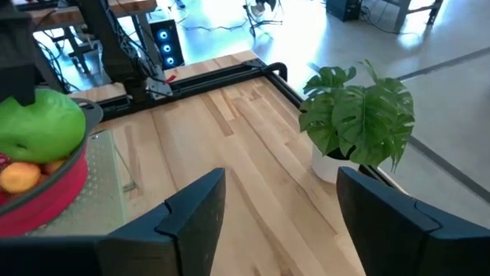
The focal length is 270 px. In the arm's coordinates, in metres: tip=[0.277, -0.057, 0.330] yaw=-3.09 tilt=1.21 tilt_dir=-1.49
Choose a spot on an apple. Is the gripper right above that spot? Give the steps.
Apple: pixel (43, 126)
Spot straight below the gripper: below the image
Gap right in the image ≈ -0.242 m
Gap up in the image ≈ 0.141 m
Image right, in the arm's axes = (cos(yaw), sin(yaw)) = (cos(-3.09), sin(-3.09)) = (-0.999, -0.052)
Image up, in the arm's axes = (-sin(yaw), cos(yaw)) = (0.052, -0.999)
Move = gap right · image right + gap up · image up = -0.242 · (-0.999, -0.052) + 0.141 · (0.052, -0.999) = (0.249, -0.128) m
New position = tip + move = (0.277, -0.057) + (0.249, -0.128) = (0.526, -0.185) m
Length of the move = √(0.249² + (-0.128)²) = 0.280 m
Lined up (within 0.02 m)? 0.280 ≥ 0.02, so no
